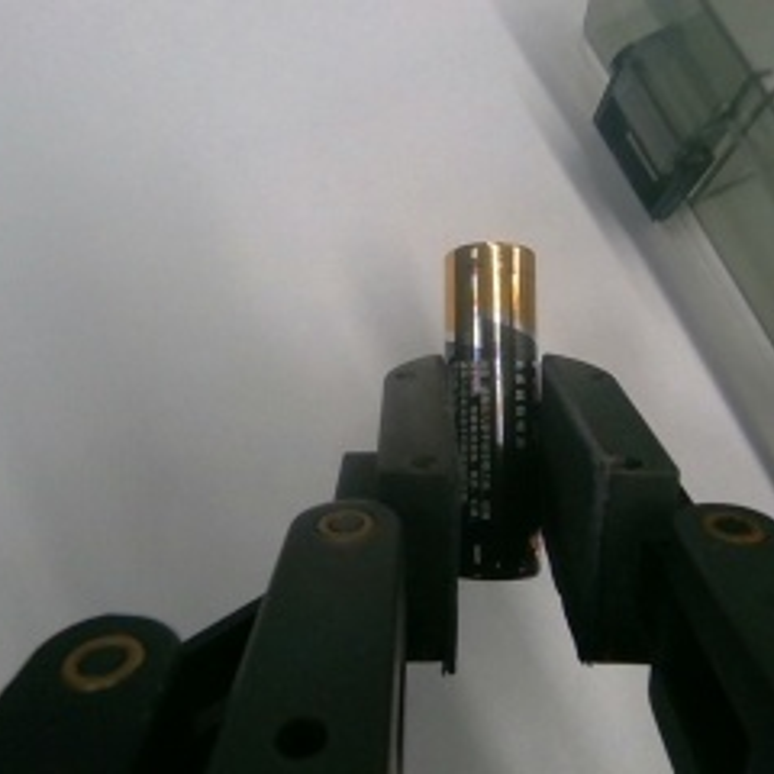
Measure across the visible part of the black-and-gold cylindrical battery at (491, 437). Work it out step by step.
Real size ~ 4.4 cm
Endpoints: (491, 243), (491, 578)
Apparent size = 578 - 243 = 335 px
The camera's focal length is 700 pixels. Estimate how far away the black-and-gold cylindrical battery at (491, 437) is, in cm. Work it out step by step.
Distance = focal length * real size / apparent size = 700 * 4.4 / 335 = 9.2 cm
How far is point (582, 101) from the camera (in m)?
0.157
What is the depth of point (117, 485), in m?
0.144
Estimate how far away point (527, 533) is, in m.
0.092
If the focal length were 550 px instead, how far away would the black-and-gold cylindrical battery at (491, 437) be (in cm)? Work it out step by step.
Distance = focal length * real size / apparent size = 550 * 4.4 / 335 = 7.2 cm
